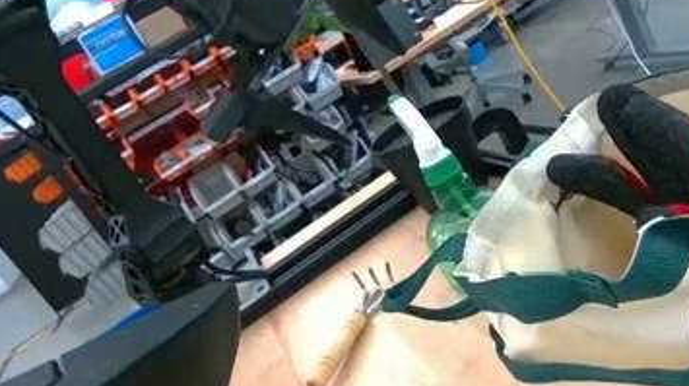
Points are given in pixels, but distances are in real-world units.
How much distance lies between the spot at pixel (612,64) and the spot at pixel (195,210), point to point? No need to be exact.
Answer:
90 inches
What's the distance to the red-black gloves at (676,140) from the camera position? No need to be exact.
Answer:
11 inches
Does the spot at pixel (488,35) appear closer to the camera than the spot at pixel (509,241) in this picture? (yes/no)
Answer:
No
